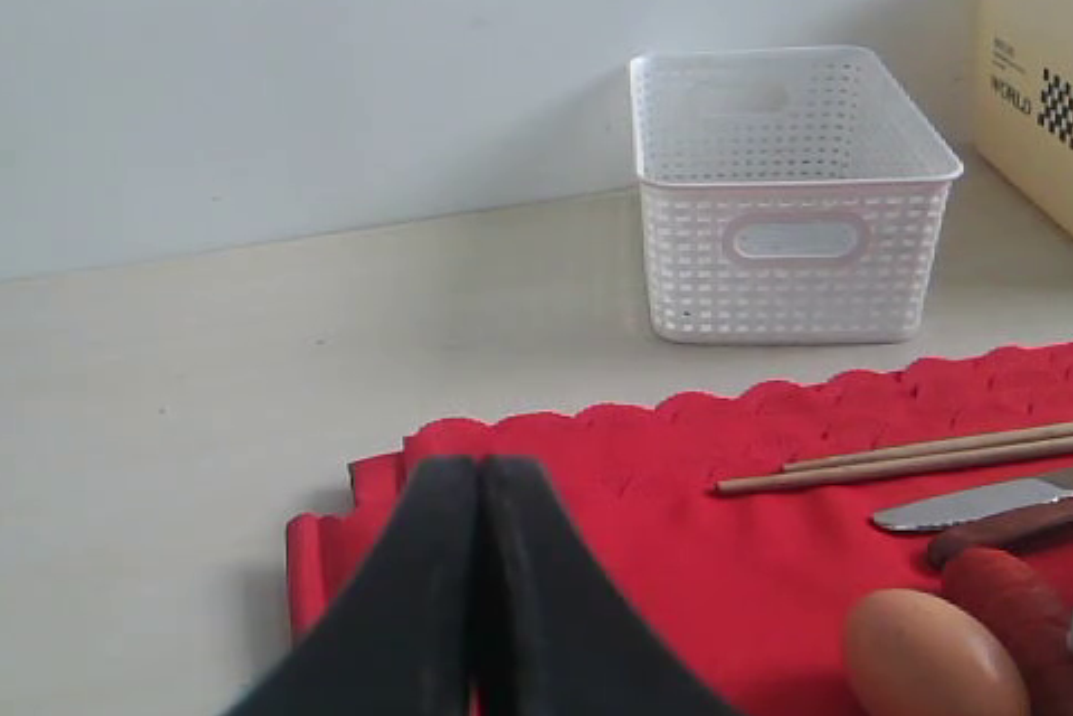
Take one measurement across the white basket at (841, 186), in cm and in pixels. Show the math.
True span ≈ 13.6 cm
Opposite edges: (641, 205), (947, 189)
Span in pixels = sqrt((947 - 641)^2 + (205 - 189)^2) = 306 px
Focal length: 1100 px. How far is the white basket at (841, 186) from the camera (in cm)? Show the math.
Depth = focal length * true span / span in pixels = 1100 * 13.6 / 306 = 48.9 cm
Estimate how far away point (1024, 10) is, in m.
0.714
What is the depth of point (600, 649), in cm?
7.9
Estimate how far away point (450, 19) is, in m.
0.689
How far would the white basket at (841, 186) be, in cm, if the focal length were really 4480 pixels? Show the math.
Depth = focal length * true span / span in pixels = 4480 * 13.6 / 306 = 199.1 cm
